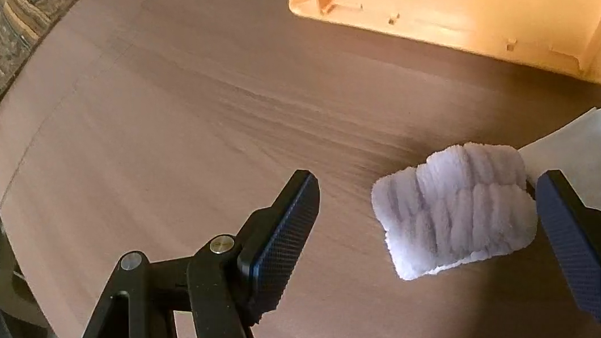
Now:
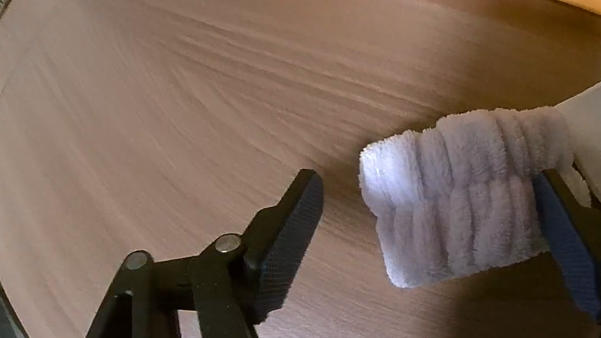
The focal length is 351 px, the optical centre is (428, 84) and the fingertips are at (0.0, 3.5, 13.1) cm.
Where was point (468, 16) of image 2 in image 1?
[451, 82]
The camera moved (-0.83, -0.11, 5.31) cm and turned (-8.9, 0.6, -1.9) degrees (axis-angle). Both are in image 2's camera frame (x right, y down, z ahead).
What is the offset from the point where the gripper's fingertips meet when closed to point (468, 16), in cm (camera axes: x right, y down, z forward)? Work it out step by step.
In image 1: (451, 82)
Lens distortion: too large to triangulate
Estimated depth ≈ 19.4 cm
Right of the camera = (x - centre x) · depth / focal length = (468 - 428) · 19.4 / 351 = 2.2 cm
Down from the camera = (y - centre y) · depth / focal length = (16 - 84) · 19.4 / 351 = -3.8 cm
Offset = (right, down, depth) - fingertips = (2.2, -3.8, 19.4) - (0.0, 3.5, 13.1) = (2.2, -7.3, 6.3) cm
Between the fingers? no
